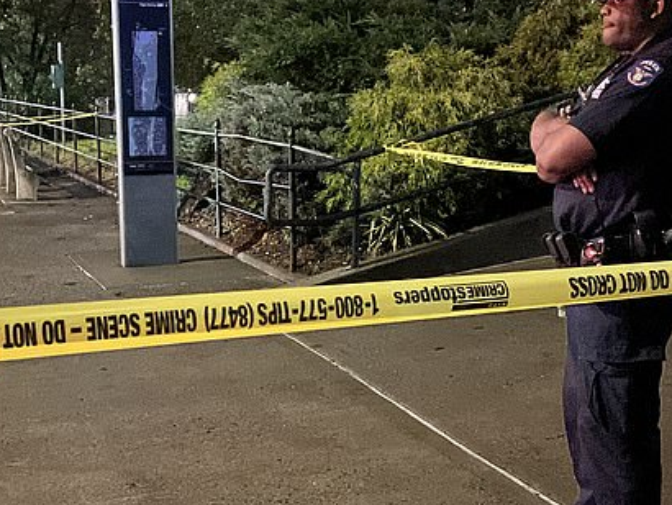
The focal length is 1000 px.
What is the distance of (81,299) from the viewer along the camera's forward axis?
7.13m

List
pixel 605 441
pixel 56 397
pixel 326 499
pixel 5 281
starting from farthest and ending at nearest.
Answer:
pixel 5 281, pixel 56 397, pixel 326 499, pixel 605 441

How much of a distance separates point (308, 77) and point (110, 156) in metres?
6.89

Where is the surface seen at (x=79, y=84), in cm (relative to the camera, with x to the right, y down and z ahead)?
(-683, -448, 2631)

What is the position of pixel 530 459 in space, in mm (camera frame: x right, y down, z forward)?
(840, 900, 4385)

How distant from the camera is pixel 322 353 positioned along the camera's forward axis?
5.95m

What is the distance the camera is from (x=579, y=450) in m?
3.36

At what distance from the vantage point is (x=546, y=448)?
4511mm

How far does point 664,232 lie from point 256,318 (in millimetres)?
1224

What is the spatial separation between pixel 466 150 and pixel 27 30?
2390cm

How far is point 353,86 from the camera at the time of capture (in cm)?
932

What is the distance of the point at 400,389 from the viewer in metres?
5.29

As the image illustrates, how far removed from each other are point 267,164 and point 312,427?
4.50 m

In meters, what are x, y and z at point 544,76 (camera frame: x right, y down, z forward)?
(1.82, -1.54, 8.92)

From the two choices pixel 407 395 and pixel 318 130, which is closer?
pixel 407 395

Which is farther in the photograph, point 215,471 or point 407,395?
point 407,395

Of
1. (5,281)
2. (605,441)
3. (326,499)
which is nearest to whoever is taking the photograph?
(605,441)

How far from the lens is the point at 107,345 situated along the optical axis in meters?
2.70

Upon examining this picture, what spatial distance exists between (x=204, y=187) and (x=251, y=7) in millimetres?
4409

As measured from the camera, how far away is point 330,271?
7.66 meters

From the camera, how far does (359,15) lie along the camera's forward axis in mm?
10106

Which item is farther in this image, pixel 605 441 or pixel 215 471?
pixel 215 471

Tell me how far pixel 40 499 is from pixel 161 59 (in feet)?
16.4
